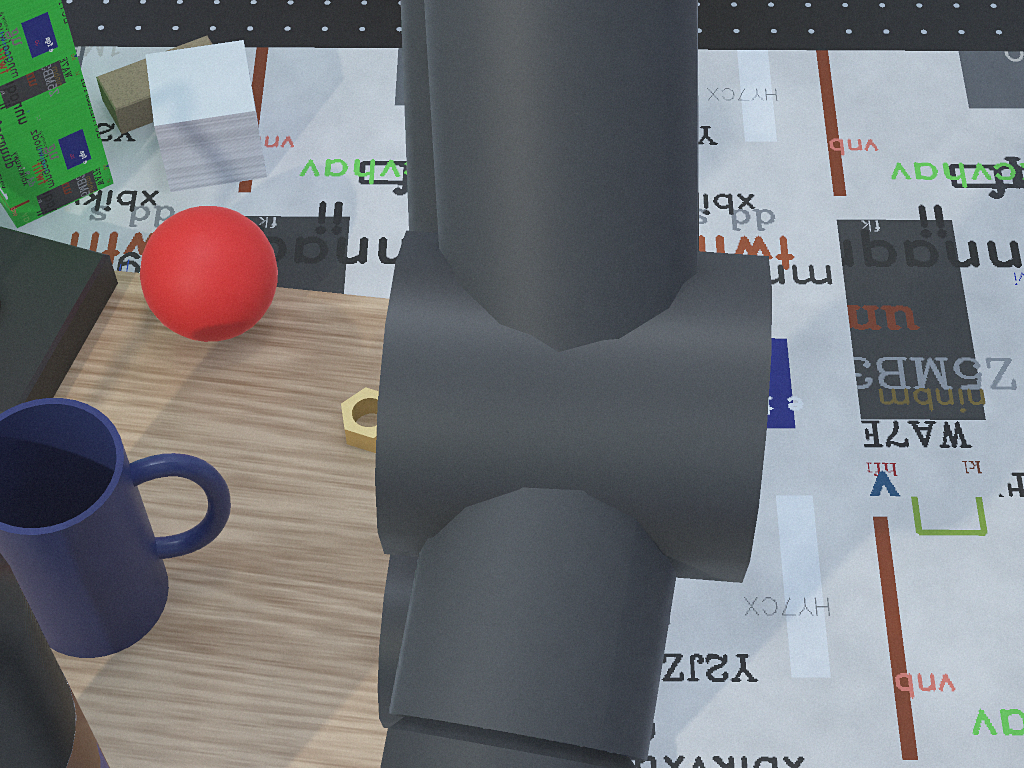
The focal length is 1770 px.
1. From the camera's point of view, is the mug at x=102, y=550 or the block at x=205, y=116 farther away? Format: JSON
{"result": "block"}
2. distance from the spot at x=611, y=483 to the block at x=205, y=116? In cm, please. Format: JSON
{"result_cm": 60.7}
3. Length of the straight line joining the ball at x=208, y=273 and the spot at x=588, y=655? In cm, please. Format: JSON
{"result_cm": 53.1}
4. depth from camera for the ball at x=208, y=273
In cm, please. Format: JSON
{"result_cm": 83.4}
